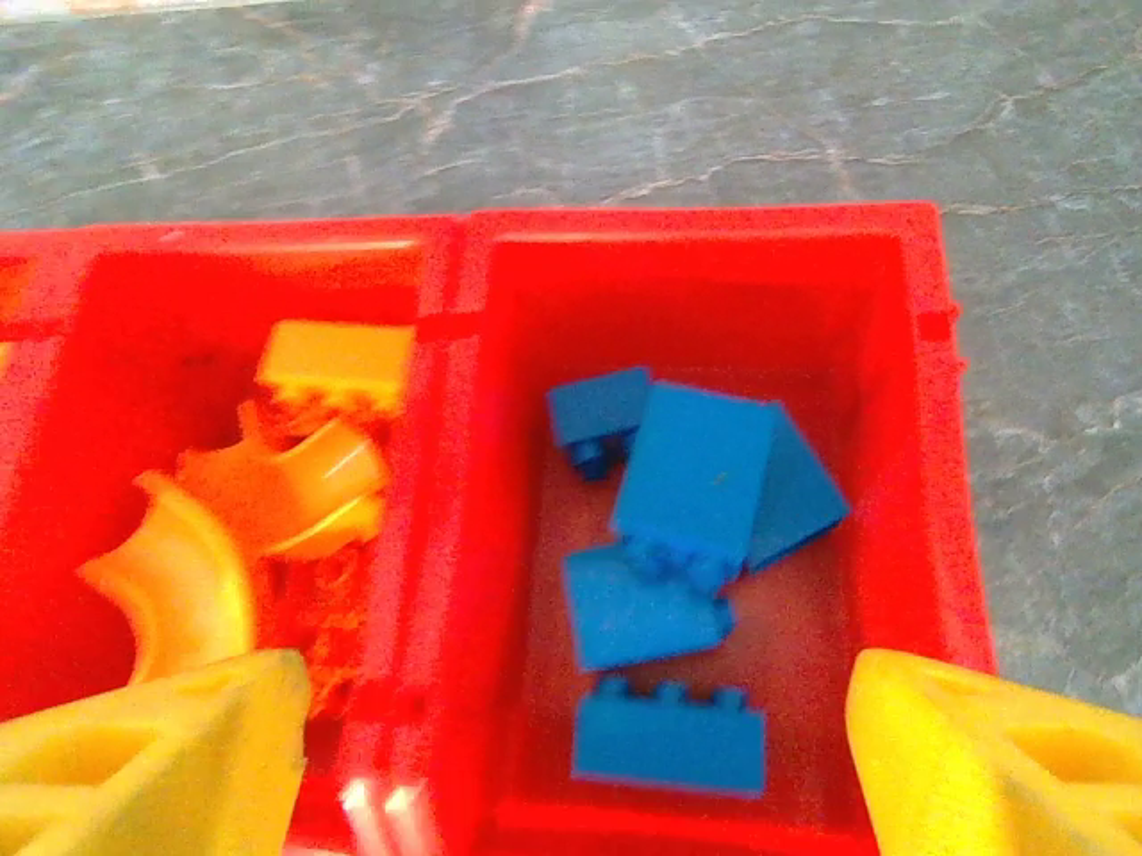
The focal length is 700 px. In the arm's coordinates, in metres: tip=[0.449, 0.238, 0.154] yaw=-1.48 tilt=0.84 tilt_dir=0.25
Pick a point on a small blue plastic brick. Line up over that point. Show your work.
Small blue plastic brick: at (671, 740)
Where the gripper would land: (645, 690)
Gap right in the image: about 0.007 m
Gap up in the image: about -0.012 m
Image right, in the arm's axes = (cos(yaw), sin(yaw)) = (cos(-1.48), sin(-1.48)) = (0.091, -0.996)
Image up, in the arm's axes = (-sin(yaw), cos(yaw)) = (0.996, 0.091)
Move = gap right * image right + gap up * image up = 0.007 * (0.091, -0.996) + (-0.012) * (0.996, 0.091) = (-0.011, -0.008) m
Goal = tip + move = (0.449, 0.238) + (-0.011, -0.008) = (0.438, 0.230) m
Length of the move = sqrt((-0.011)^2 + (-0.008)^2) = 0.014 m
Lined up before moving (within 0.02 m)? 0.014 < 0.02, so yes
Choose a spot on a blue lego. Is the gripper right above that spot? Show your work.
Blue lego: at (596, 411)
Where the gripper would land: (645, 690)
Gap right in the image: about -0.012 m
Gap up in the image: about 0.079 m
Image right, in the arm's axes = (cos(yaw), sin(yaw)) = (cos(-1.48), sin(-1.48)) = (0.091, -0.996)
Image up, in the arm's axes = (-sin(yaw), cos(yaw)) = (0.996, 0.091)
Move = gap right * image right + gap up * image up = -0.012 * (0.091, -0.996) + 0.079 * (0.996, 0.091) = (0.078, 0.019) m
Goal = tip + move = (0.449, 0.238) + (0.078, 0.019) = (0.527, 0.257) m
Length of the move = sqrt(0.078^2 + 0.019^2) = 0.080 m
Lined up (within 0.02 m)? 0.080 >= 0.02, so no
